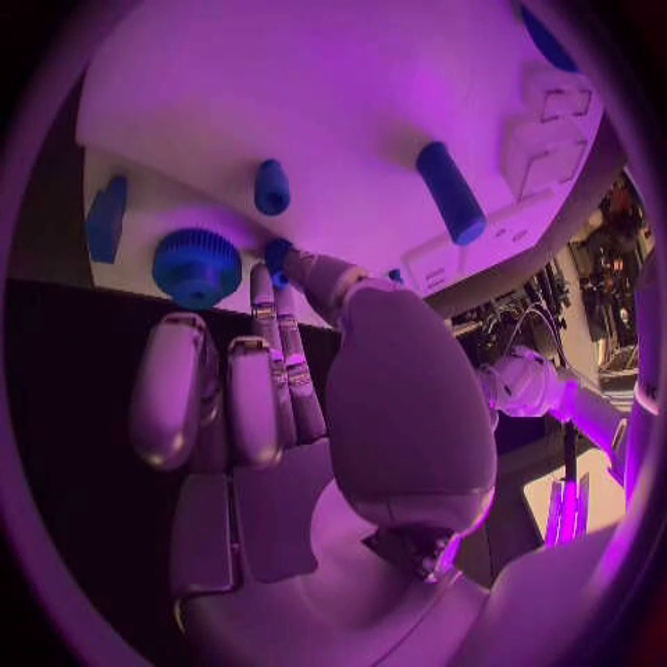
From the camera's view, to catch the short blue peg before it topples sideways into the blue cylinder at pixel x=450, y=192, put the support on its left or right side? Right.
Under the convention that brightness falls off with distance from the lens in a depth image, which object shows up more brightly, the blue gear or the blue cylinder at pixel x=450, y=192? The blue cylinder.
If this photo were rotated a quarter turn counterclockwise, would the blue cylinder at pixel x=450, y=192 end up below or above the blue gear? Above.
If the camera focused exactly on the blue gear, would the short blue peg be blurred because it lies in front of the focus or behind the focus? In front of the focus.
Which way should a virtual pan shift the view, left or right, so that the blue gear drifts toward the edge? Right.
